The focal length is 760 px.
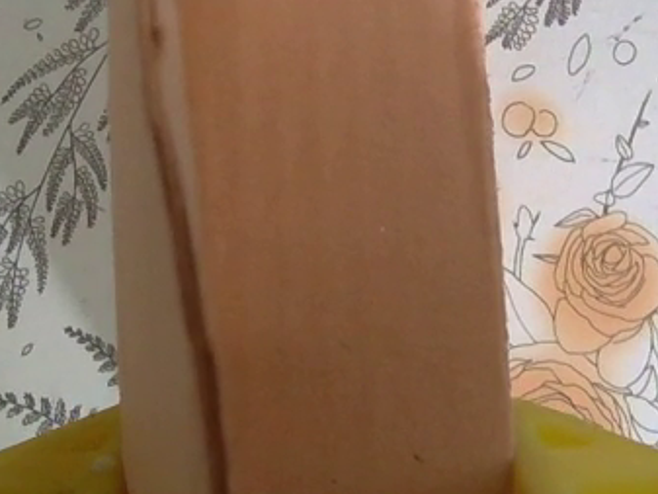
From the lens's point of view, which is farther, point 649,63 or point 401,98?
point 649,63

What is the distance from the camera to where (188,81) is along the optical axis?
72 millimetres

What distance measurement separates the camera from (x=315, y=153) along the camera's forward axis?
75mm

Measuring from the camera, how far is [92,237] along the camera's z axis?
181 millimetres

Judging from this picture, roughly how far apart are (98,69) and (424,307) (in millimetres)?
138

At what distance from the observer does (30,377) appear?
0.177 metres

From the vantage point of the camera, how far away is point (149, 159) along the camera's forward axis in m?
0.074

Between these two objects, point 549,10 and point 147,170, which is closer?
point 147,170

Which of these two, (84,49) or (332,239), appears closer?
(332,239)

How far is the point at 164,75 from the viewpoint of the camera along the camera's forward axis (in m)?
0.073

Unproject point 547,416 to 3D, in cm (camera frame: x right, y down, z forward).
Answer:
(2.5, 1.9, 8.8)

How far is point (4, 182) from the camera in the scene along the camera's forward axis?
182 mm

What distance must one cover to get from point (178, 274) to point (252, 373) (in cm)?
1.2

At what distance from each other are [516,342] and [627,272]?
0.031 metres

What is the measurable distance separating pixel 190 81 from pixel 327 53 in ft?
0.046

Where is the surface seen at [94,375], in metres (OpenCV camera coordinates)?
(-0.054, 0.029, 0.177)

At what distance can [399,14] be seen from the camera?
7.8cm

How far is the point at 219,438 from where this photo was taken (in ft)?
0.237

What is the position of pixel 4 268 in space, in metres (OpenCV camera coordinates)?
(-0.077, 0.005, 0.180)

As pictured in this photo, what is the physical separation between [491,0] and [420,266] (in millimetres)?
132

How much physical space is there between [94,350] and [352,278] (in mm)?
120
